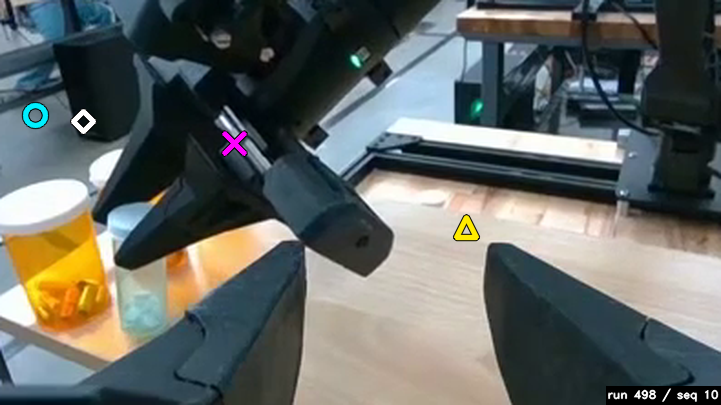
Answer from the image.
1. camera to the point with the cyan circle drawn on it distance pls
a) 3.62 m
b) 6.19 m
a
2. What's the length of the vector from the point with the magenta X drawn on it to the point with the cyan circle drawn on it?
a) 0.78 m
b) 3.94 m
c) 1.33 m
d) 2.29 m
b
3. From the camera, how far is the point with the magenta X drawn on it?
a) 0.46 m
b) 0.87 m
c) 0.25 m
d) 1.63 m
c
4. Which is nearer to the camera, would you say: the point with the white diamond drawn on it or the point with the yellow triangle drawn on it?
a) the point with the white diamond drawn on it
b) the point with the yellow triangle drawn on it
b
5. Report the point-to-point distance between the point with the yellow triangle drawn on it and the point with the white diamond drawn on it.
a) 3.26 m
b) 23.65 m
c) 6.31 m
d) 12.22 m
a
